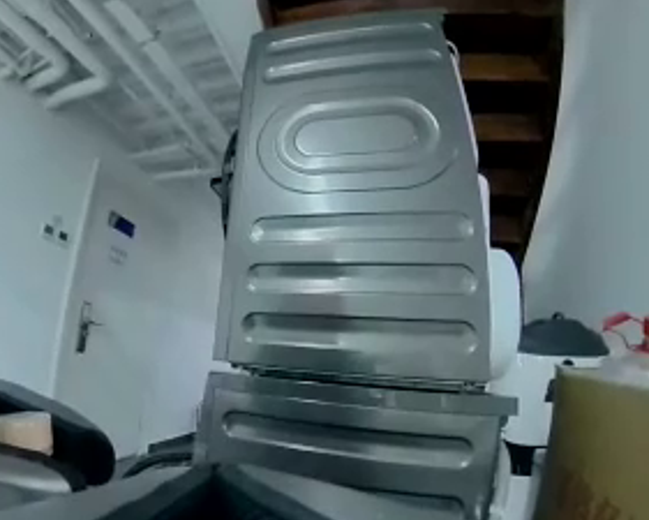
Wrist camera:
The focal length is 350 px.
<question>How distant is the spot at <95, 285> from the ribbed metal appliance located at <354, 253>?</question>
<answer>about 1956 mm</answer>
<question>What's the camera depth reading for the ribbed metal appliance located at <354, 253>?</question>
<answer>about 608 mm</answer>
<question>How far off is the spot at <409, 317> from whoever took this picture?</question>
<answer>about 567 mm</answer>
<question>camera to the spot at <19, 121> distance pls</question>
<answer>about 1325 mm</answer>
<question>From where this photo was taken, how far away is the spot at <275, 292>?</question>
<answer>about 605 mm</answer>
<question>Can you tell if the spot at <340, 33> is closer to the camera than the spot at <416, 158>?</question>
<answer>no</answer>
